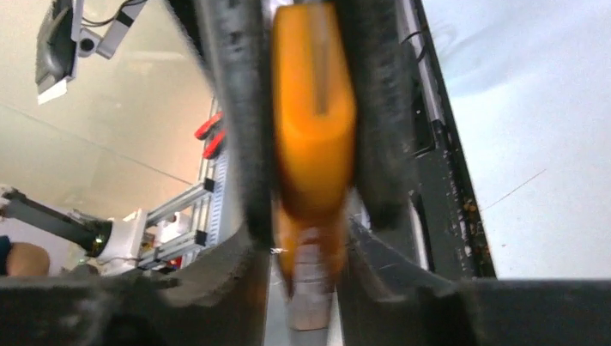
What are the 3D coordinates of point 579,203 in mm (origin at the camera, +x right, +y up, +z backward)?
(252, -28, -338)

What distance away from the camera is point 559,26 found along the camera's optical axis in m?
0.41

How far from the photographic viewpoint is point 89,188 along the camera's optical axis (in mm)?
1650

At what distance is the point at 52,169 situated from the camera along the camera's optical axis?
5.060ft

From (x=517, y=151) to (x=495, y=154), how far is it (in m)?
0.02

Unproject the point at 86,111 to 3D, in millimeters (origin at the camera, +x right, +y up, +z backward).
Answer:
(-834, 235, -1385)

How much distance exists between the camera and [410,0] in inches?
24.13

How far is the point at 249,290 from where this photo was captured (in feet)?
0.28

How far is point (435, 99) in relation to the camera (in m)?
0.50

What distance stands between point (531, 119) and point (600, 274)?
168 mm

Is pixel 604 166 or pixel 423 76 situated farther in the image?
pixel 423 76

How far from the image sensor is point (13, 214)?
0.80 metres

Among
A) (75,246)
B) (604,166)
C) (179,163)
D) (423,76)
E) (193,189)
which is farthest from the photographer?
(179,163)

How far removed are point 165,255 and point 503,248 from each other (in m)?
0.68

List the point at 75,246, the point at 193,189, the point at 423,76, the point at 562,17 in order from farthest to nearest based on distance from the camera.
the point at 75,246 > the point at 193,189 > the point at 423,76 > the point at 562,17

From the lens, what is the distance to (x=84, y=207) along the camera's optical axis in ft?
5.67

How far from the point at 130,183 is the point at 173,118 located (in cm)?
41.7

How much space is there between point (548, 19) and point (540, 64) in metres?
0.06

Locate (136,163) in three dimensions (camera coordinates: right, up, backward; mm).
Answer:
(-741, 42, -1613)

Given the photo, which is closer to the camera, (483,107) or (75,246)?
(483,107)

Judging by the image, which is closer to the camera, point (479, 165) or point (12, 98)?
point (479, 165)

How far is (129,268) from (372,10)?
0.99m

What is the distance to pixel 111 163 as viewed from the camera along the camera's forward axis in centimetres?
157.5
